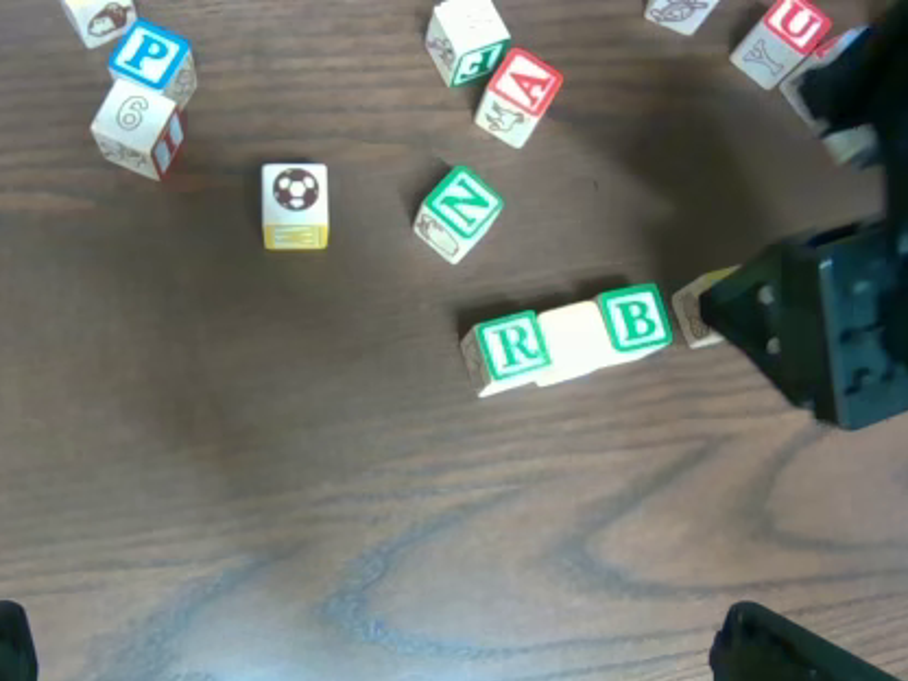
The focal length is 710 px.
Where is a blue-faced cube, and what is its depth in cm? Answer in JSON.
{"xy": [151, 62], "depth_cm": 32.9}
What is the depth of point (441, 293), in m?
0.354
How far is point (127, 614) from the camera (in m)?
0.311
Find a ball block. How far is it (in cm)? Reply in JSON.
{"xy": [136, 127], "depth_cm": 32.3}
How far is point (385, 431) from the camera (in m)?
0.338
